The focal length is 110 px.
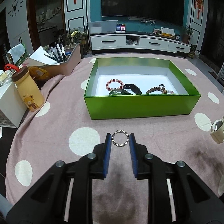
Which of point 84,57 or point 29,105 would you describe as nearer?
point 29,105

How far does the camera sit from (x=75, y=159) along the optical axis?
7.59 inches

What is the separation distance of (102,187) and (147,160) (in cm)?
13.7

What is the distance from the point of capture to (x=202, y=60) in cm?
176.0

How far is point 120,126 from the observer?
0.783ft

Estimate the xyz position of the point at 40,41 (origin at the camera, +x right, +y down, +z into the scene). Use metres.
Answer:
(-1.946, -1.829, 1.843)

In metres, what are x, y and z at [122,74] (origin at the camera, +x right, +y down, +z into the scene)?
(0.037, -0.140, 0.377)

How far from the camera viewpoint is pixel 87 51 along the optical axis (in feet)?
5.578

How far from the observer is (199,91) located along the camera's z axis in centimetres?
31.1

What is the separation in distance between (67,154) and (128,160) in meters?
0.127

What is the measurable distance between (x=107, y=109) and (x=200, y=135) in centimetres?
25.1

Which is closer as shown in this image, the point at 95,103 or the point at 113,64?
the point at 95,103

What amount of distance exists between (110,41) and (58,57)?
1.494 meters

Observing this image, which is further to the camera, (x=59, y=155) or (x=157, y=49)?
(x=157, y=49)

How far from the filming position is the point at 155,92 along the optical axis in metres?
0.308

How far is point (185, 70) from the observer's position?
0.417m

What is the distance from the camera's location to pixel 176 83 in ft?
0.989
